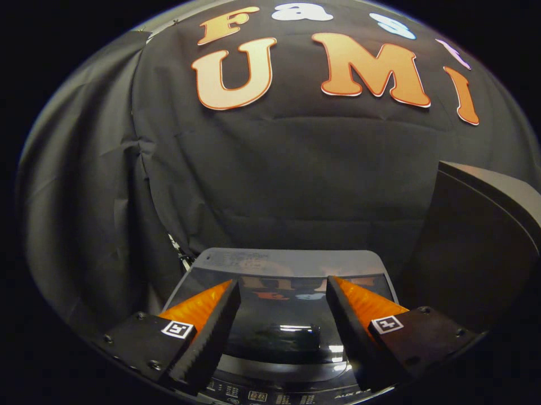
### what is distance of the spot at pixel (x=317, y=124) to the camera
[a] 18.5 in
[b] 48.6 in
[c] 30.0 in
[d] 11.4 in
[a]

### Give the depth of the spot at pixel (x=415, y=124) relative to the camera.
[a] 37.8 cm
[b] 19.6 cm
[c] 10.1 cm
[a]

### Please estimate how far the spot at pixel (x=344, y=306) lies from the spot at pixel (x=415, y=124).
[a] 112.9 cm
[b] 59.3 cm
[b]

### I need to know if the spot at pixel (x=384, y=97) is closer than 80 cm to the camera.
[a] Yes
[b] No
[a]

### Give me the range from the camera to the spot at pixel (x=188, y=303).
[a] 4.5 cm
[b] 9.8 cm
[b]

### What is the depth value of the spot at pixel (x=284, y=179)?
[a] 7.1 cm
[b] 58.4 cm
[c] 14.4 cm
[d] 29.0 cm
[b]

